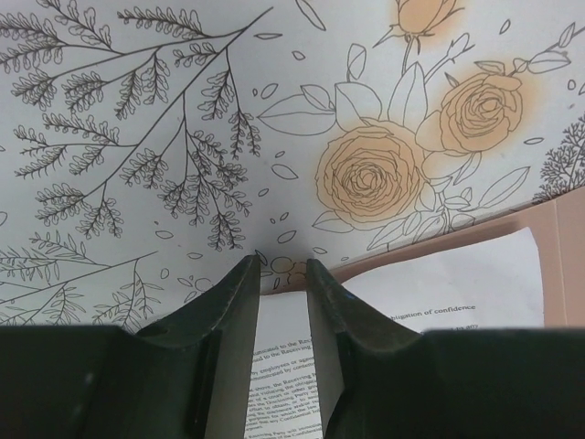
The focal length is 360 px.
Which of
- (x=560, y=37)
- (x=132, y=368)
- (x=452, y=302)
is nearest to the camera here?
(x=132, y=368)

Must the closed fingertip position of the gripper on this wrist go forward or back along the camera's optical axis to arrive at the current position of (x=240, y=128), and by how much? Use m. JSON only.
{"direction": "back", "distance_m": 0.027}

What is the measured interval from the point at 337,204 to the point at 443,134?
0.04 meters

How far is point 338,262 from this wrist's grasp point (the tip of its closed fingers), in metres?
0.02

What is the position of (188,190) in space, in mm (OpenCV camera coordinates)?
(-37, -12, 136)

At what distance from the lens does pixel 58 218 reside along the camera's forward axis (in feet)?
0.47

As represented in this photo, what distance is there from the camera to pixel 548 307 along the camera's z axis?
0.16m

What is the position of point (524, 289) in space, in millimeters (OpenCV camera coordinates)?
(102, 28, 152)

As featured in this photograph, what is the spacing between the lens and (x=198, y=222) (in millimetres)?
143

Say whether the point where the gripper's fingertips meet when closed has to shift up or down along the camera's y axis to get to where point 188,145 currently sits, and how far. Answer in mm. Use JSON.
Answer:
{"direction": "up", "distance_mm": 45}

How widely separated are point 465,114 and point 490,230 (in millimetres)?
48

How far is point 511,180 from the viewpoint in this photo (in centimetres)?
12.7

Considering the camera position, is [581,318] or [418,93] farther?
[581,318]

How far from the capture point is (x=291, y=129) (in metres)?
0.12

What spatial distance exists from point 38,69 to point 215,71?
58 millimetres

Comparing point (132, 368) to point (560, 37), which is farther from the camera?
point (560, 37)

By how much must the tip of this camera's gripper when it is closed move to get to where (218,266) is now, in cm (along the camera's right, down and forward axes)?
(-2.7, 0.1, 0.4)

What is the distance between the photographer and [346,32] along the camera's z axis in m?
0.11

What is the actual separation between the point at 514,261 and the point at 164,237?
5.63 inches

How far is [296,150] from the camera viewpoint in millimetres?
125

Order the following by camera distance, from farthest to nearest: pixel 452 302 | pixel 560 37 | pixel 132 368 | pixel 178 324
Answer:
1. pixel 452 302
2. pixel 560 37
3. pixel 178 324
4. pixel 132 368

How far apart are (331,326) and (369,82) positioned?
0.08 meters

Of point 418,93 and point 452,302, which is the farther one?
point 452,302

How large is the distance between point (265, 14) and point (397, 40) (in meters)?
0.04

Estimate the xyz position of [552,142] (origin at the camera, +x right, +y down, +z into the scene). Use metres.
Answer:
(0.090, -0.027, 0.119)

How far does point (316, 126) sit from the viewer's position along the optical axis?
121 mm

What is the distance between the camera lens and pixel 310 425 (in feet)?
0.69
